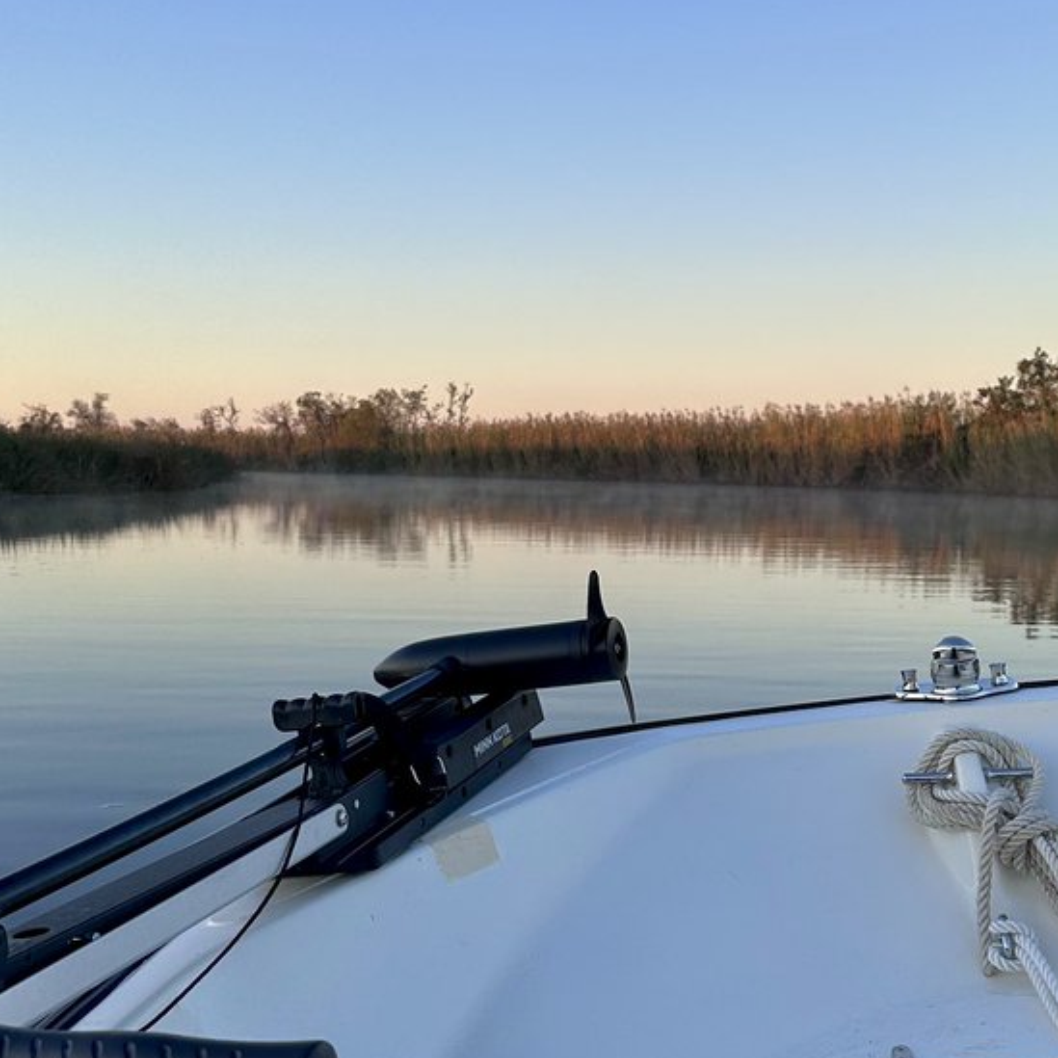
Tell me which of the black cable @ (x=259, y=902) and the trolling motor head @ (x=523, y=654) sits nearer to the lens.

black cable

